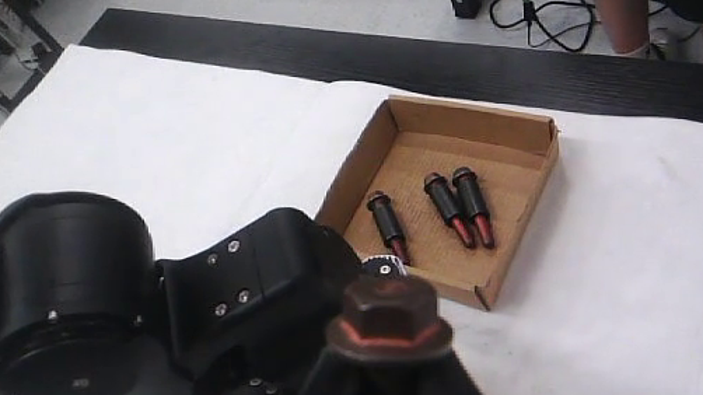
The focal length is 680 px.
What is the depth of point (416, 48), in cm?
68.6
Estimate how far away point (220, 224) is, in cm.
63.9
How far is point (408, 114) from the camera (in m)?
0.606
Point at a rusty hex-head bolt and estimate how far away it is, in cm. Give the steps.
Location: (390, 322)
Opposite edges: (389, 279), (389, 362)
Apparent size = 362 − 279 = 83 px
Physical size ≈ 1.3 cm
Distance = focal length × physical size ÷ apparent size = 680 × 1.3 ÷ 83 = 10.7 cm
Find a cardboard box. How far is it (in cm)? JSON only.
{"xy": [413, 137], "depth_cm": 61.8}
